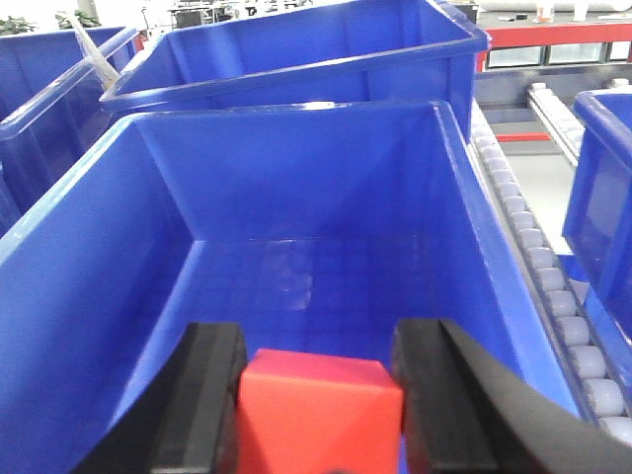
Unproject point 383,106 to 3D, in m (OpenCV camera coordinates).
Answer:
(0.071, -0.119, 0.513)

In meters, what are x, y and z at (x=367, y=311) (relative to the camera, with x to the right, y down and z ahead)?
(0.053, 0.094, 0.498)

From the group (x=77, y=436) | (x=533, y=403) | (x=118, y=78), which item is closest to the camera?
(x=533, y=403)

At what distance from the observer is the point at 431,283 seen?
20.15 inches

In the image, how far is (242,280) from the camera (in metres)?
0.554

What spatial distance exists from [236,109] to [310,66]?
0.385ft

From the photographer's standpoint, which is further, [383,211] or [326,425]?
[383,211]

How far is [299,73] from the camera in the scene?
23.34 inches

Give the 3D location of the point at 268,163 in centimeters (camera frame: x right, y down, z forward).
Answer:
(-5.4, -6.4, 55.5)

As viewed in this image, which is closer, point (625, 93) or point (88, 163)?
point (88, 163)

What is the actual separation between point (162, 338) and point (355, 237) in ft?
0.820

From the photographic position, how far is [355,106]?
0.517 m

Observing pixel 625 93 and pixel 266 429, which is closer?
pixel 266 429

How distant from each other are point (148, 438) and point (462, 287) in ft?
1.044

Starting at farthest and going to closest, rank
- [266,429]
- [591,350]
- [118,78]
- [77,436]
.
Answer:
[118,78] → [591,350] → [77,436] → [266,429]

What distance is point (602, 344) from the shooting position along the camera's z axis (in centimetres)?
45.7

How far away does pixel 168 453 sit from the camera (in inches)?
2.86

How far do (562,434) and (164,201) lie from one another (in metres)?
0.561

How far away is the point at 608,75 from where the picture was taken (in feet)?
3.290

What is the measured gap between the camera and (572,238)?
559mm

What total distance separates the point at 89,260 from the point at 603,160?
48.3cm

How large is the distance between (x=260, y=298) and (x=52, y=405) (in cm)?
21.3

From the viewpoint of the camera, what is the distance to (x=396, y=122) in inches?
20.35
